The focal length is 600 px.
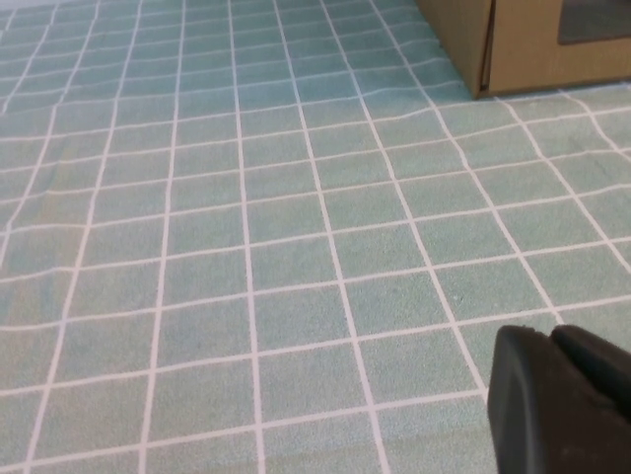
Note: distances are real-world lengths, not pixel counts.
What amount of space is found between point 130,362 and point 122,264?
2.85 inches

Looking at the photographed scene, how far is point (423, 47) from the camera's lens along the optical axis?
19.81 inches

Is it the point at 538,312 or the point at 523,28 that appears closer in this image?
the point at 538,312

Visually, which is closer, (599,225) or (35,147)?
(599,225)

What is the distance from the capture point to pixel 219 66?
0.515 meters

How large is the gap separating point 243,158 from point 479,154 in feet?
0.507

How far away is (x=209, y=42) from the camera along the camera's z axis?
556mm

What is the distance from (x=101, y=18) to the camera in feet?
2.070

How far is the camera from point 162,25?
0.600 meters

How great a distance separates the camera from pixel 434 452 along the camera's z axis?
0.233 meters

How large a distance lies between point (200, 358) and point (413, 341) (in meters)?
0.098

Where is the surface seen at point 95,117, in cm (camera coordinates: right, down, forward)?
(-17.2, -9.7, 46.8)

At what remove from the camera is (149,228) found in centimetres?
35.6

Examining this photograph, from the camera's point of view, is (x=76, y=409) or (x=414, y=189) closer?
(x=76, y=409)

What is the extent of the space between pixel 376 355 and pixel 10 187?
28.1cm

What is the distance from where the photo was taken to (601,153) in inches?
14.52

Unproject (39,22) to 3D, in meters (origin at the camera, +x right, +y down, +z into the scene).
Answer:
(-0.294, -0.234, 0.641)

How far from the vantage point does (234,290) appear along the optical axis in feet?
1.016

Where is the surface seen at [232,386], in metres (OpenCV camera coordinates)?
(-0.038, 0.063, 0.265)

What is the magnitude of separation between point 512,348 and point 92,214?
31.9cm

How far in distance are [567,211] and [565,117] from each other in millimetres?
100
